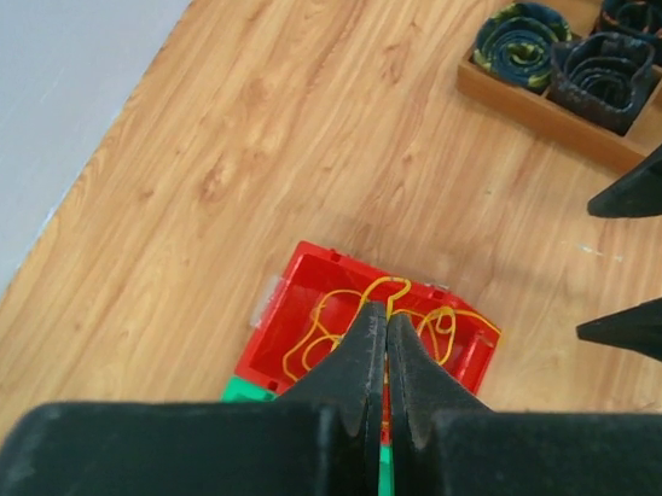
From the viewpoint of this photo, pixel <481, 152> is 51 centimeters away.
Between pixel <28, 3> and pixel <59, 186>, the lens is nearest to pixel <28, 3>.
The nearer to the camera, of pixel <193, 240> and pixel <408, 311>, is pixel <408, 311>.
